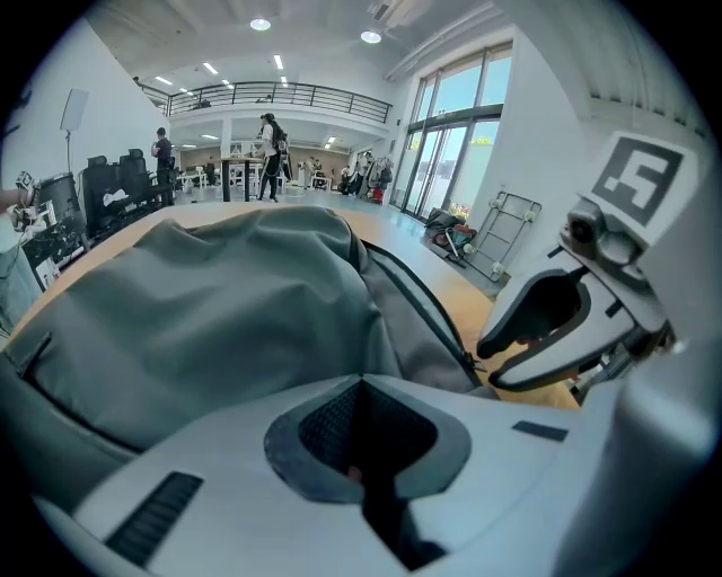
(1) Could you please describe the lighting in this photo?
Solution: The room is brightly lit, with daylight coming through tall windows and ceiling lights switched on.
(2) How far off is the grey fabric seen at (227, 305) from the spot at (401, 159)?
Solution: 5.44 metres
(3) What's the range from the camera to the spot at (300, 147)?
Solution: 4.18 metres
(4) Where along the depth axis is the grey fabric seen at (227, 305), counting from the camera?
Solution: 0.10 metres
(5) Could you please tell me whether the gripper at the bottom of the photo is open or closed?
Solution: It appears mostly closed.
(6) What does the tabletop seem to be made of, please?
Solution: The tabletop seems to be made of light-coloured wood.
